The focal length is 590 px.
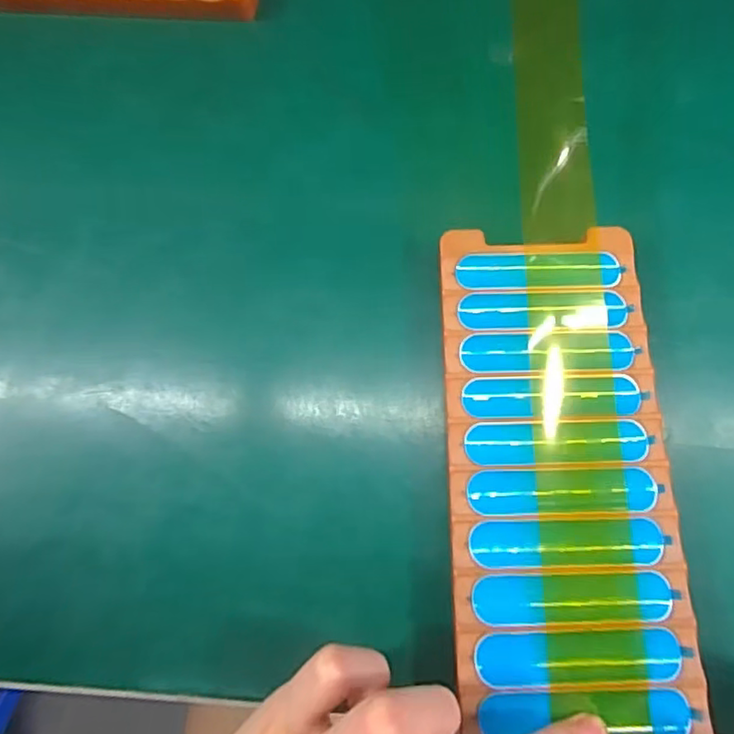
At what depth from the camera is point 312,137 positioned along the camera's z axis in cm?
24.9

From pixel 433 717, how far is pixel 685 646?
3.27 inches

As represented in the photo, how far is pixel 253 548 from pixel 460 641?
0.247ft

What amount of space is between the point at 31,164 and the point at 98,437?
123 millimetres

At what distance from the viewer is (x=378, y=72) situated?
25.1cm

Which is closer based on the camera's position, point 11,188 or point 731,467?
point 731,467

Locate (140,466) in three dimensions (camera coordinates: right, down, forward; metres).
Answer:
(-0.081, 0.033, 0.229)

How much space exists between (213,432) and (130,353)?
0.05m

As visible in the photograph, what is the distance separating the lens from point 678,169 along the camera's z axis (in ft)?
0.77

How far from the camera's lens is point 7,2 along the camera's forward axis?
0.897 feet

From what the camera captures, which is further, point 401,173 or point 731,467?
point 401,173

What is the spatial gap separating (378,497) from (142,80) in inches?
8.48

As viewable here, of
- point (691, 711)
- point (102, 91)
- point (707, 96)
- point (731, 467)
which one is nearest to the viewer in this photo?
point (691, 711)

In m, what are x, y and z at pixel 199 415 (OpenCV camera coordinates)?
(-0.062, 0.016, 0.233)

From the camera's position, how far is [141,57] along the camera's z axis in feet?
0.88

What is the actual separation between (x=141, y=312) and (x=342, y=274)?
8.2 cm

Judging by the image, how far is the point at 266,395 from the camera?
23.2 cm

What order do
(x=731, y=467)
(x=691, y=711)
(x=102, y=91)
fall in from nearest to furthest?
1. (x=691, y=711)
2. (x=731, y=467)
3. (x=102, y=91)

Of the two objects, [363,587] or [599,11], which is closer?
[363,587]

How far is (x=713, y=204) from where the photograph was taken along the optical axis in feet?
0.75

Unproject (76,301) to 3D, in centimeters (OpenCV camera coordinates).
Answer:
(-11.6, -2.9, 24.6)

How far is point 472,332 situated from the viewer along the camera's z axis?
0.21 meters

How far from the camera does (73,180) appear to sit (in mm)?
253
